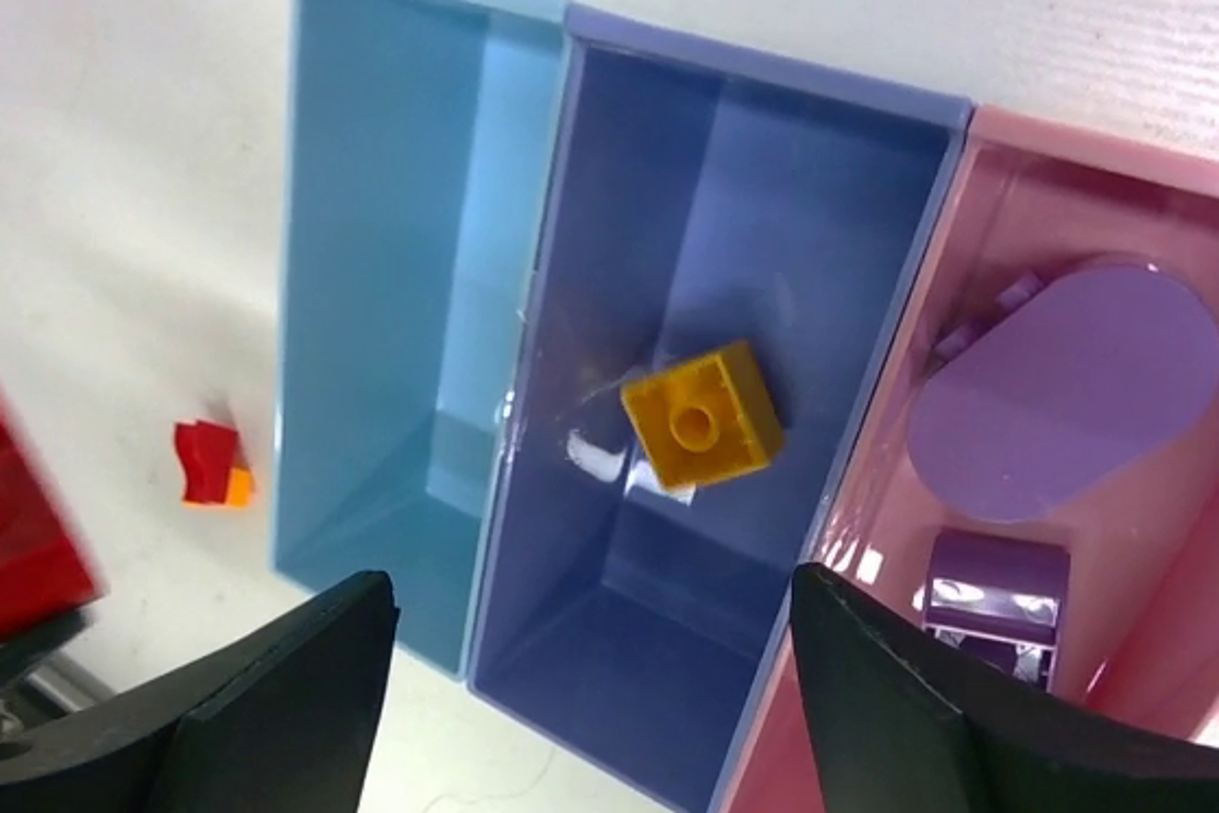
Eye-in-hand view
**Question:** If this photo were mirrored side-to-side, on which side of centre would the red lego seen at (3, 565) be: left or right?
**Answer:** right

**Question:** Does moving the red lego seen at (3, 565) to the image centre require increasing its x-coordinate?
**Answer:** yes

